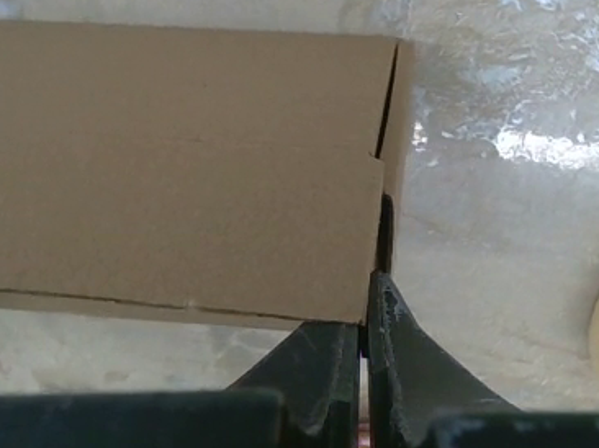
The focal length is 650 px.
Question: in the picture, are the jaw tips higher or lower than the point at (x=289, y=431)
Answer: The jaw tips are higher in the picture.

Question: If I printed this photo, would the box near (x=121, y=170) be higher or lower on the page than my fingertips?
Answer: The box near (x=121, y=170) is higher in the photo.

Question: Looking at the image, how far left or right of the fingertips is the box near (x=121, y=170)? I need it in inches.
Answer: My estimate is 2.4 inches to the left.

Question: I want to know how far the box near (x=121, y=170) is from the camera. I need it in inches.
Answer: Close to 6.3 inches.

